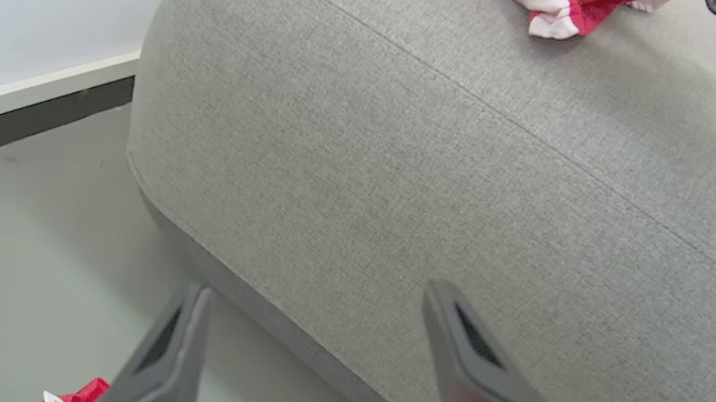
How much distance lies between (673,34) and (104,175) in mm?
561

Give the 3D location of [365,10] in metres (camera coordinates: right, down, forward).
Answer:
(0.004, -0.117, 0.338)

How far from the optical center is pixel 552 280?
0.994ft

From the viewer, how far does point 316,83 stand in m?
0.335

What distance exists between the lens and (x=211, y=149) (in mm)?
383

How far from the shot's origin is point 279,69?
34.2cm

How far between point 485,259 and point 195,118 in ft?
0.737

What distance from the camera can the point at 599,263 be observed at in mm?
297

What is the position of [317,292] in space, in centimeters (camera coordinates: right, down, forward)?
(-3.0, 6.8, 38.2)

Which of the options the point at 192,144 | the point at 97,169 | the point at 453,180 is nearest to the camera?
the point at 453,180

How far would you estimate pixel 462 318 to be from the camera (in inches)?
3.80

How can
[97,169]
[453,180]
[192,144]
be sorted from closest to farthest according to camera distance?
[453,180] < [192,144] < [97,169]

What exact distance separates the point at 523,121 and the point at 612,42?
0.116 metres

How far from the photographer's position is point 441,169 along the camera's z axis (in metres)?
0.316

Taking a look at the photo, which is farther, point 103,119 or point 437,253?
point 103,119

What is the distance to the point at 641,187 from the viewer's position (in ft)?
0.996

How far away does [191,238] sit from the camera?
1.433 ft

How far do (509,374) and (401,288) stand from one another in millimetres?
264

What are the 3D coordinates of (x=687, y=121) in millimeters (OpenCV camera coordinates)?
(199, -47, 342)

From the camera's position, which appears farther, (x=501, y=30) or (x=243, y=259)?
(x=243, y=259)

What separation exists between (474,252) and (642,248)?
87 mm

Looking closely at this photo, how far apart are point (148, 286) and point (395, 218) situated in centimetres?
30.1
